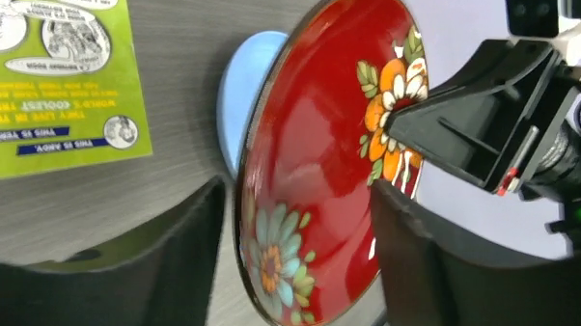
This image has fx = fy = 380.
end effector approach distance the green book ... 85 mm
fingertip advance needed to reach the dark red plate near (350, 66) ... 54 mm
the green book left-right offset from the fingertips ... 142 mm to the left
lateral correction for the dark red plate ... Right
